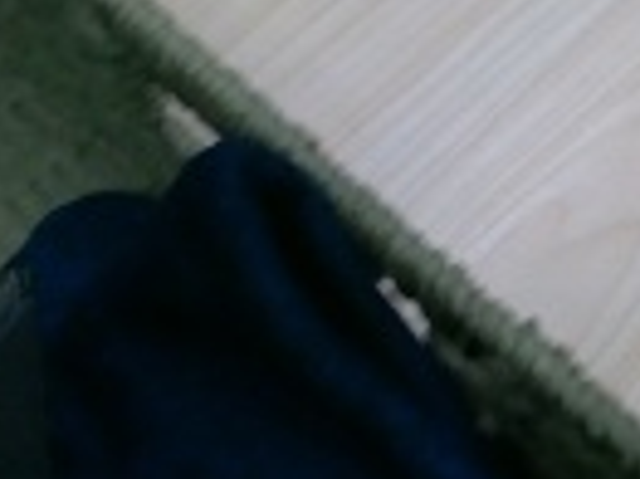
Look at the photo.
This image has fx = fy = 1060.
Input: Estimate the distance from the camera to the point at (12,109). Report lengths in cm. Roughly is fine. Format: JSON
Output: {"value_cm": 33}
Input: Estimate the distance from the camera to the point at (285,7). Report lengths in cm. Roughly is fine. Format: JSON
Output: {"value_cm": 34}
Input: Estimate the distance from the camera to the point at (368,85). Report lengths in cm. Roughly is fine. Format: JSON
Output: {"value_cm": 33}
